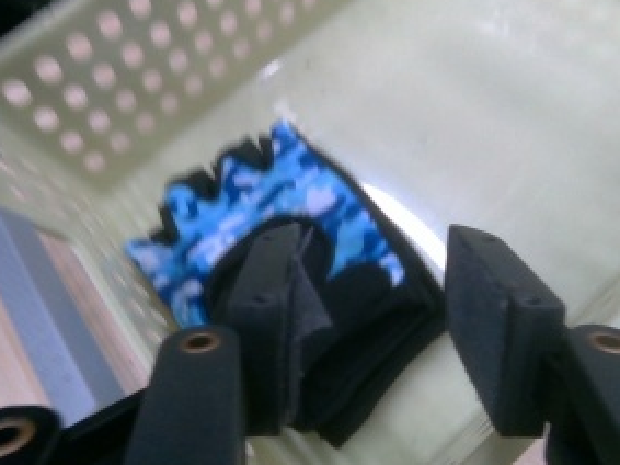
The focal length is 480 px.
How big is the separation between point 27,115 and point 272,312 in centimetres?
18.0

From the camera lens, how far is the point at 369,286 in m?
0.164

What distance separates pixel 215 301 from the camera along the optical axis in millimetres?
175

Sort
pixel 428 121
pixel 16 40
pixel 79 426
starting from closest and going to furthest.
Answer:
pixel 79 426 < pixel 16 40 < pixel 428 121

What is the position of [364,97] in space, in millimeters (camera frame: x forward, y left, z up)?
(234, -27, 67)

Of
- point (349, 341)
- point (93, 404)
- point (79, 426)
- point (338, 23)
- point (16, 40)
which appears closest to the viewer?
point (79, 426)

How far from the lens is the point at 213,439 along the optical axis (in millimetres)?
52

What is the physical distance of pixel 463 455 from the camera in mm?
161

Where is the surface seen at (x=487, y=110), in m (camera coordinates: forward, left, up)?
(0.215, -0.082, 0.056)

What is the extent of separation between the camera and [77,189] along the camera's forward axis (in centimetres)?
23.0

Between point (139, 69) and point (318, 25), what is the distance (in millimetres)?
100

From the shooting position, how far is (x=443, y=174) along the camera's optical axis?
208 millimetres

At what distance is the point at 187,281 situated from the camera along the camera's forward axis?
0.596 ft

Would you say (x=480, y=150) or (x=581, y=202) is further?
(x=480, y=150)

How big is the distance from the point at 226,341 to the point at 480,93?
0.638ft

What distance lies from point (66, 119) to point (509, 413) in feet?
0.686

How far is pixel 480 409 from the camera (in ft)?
0.546

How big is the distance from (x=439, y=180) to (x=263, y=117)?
95mm

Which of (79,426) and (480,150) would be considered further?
(480,150)

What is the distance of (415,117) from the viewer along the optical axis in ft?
0.731

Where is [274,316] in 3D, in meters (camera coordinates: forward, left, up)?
(0.073, 0.005, -0.013)

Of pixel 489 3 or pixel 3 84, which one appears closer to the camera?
pixel 3 84

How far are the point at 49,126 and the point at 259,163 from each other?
0.092m
